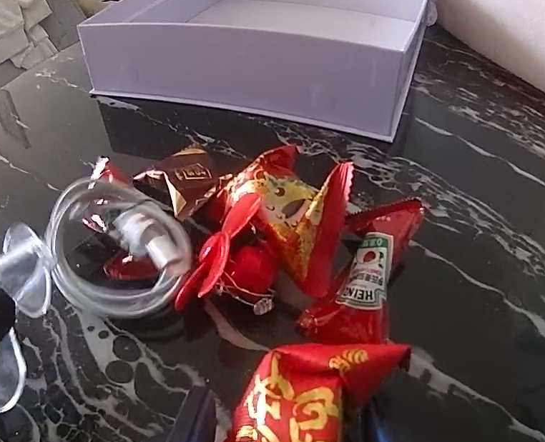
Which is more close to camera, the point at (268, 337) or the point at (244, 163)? The point at (268, 337)
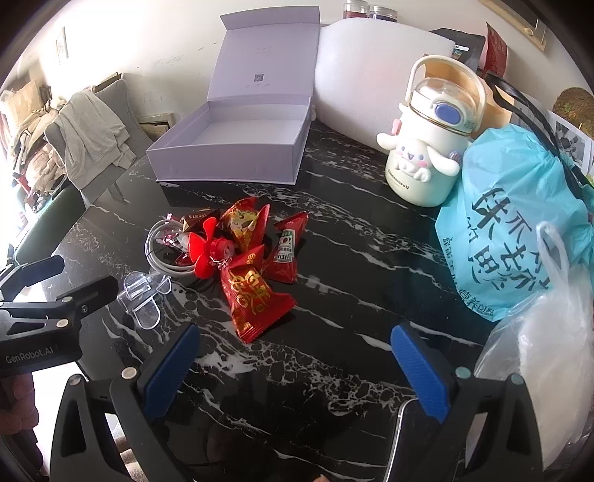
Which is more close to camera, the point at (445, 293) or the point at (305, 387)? The point at (305, 387)
